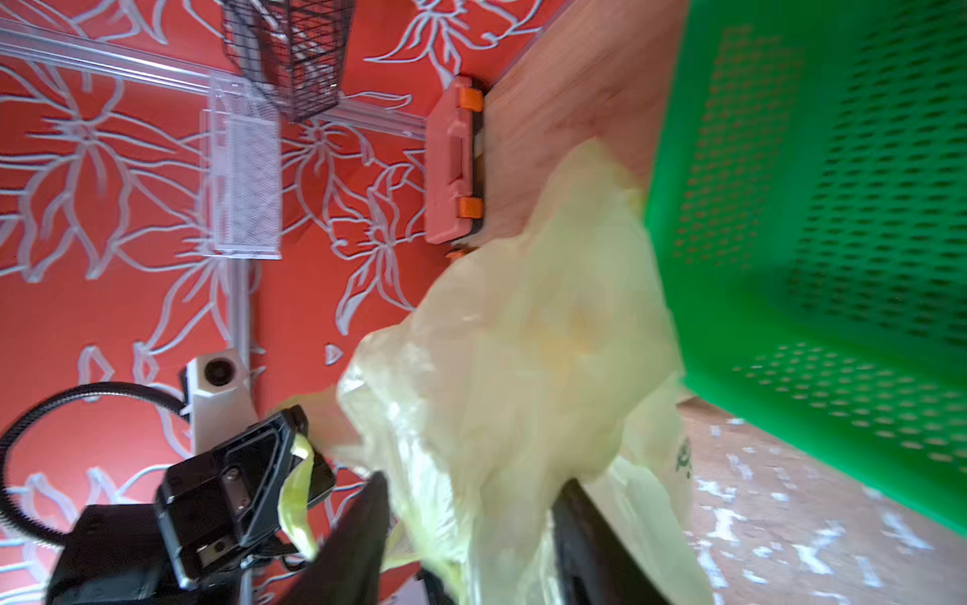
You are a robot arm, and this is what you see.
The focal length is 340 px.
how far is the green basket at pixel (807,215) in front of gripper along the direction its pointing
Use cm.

16.3 cm.

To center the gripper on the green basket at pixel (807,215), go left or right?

Right.

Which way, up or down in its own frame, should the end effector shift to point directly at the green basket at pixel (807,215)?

Up.

